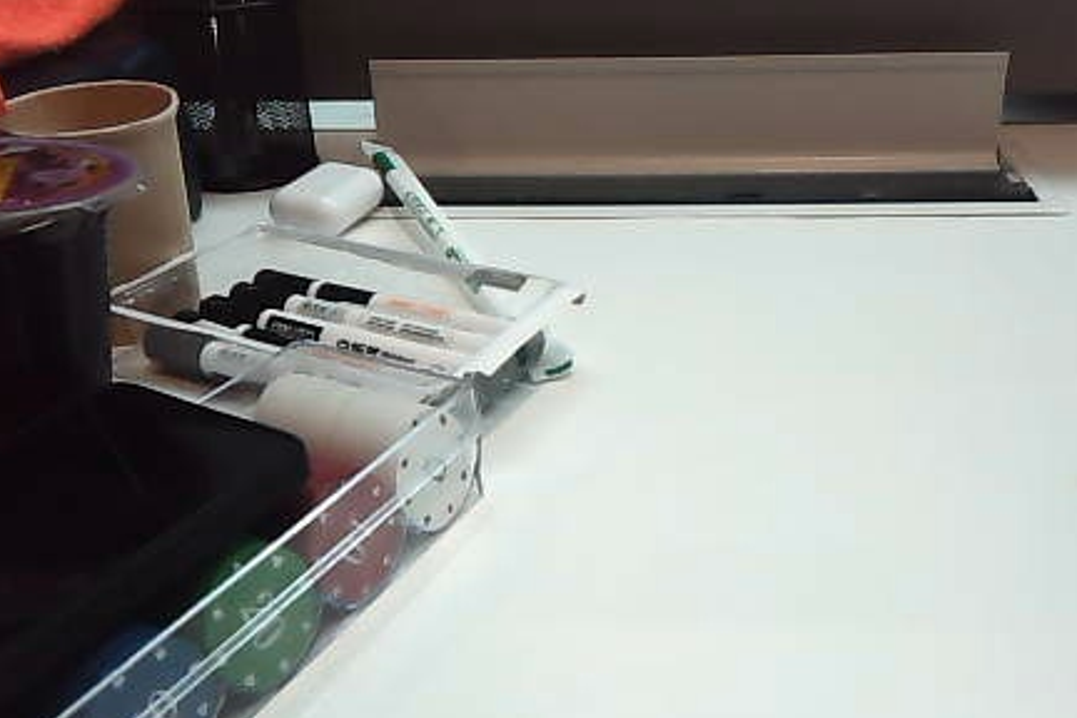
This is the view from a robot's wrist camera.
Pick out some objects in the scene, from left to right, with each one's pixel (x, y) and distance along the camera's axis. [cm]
marker pen: [245, 305]; 47.2 cm
marker pen: [270, 280]; 49.1 cm
poker chip: [280, 646]; 30.3 cm
poker chip: [360, 524]; 32.1 cm
white green pen: [552, 360]; 45.0 cm

